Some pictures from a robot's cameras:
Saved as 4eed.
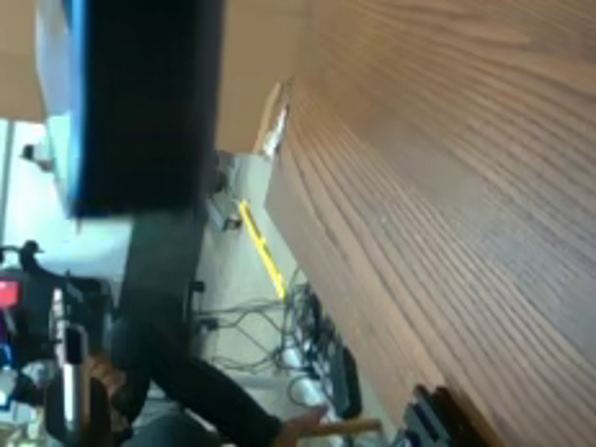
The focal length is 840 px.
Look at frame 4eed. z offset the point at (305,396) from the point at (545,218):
227.5 centimeters.
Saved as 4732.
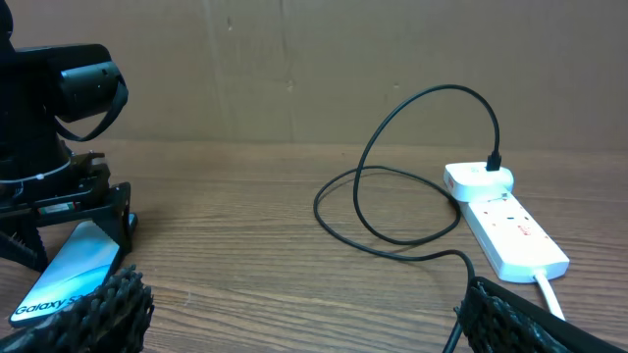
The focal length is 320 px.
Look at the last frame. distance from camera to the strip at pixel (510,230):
32.8 centimeters.
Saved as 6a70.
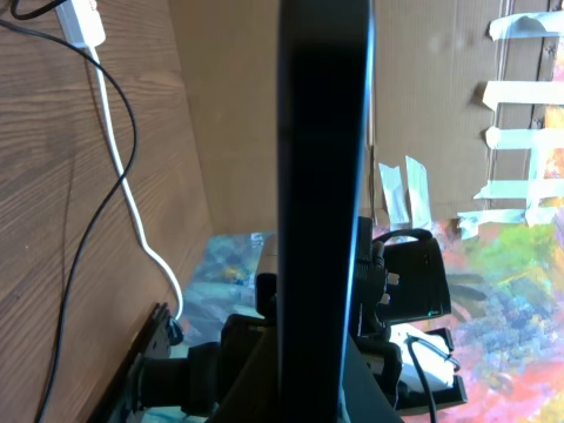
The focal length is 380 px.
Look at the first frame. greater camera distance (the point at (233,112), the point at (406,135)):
The point at (233,112).
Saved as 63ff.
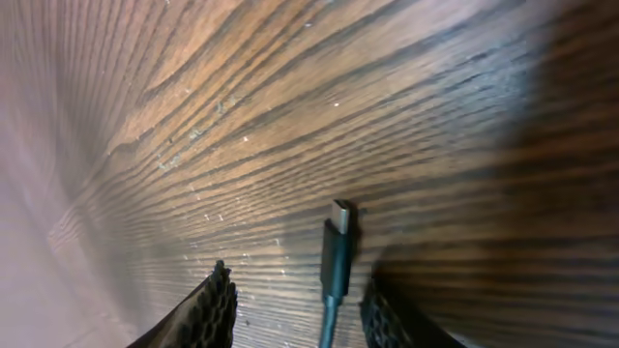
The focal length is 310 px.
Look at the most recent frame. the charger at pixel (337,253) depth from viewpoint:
9.4 centimeters.
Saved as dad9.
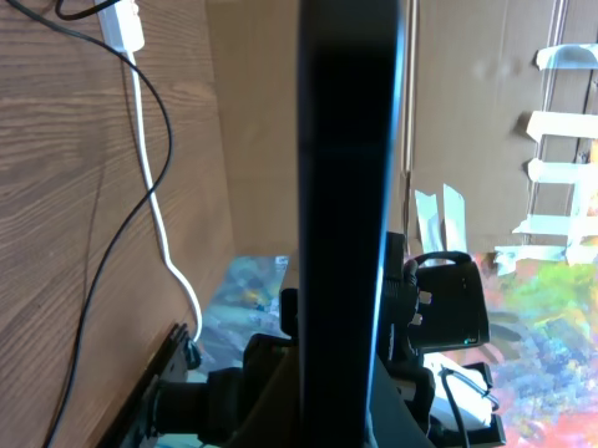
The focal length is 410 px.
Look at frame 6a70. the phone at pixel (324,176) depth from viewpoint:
4.7 centimeters.
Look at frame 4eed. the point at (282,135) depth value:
84.1 centimeters.
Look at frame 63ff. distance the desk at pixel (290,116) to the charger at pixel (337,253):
4.3 centimeters.
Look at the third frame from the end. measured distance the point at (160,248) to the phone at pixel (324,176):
69.5 centimeters.
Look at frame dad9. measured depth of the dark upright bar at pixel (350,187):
4.7 centimeters.
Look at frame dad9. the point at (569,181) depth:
93.2 centimeters.
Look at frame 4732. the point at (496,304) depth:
8.0 centimeters.
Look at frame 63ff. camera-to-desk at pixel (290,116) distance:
9.4 centimeters.
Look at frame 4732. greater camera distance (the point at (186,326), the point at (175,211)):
The point at (175,211).
